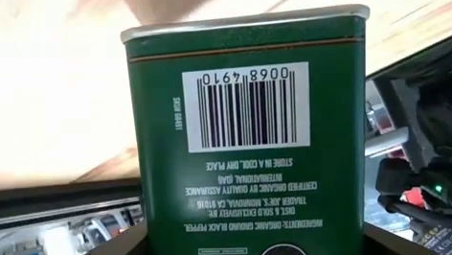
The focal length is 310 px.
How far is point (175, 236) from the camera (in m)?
0.079
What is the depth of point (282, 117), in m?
0.072
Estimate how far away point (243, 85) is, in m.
0.071
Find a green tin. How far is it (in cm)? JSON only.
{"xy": [248, 82], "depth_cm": 7.1}
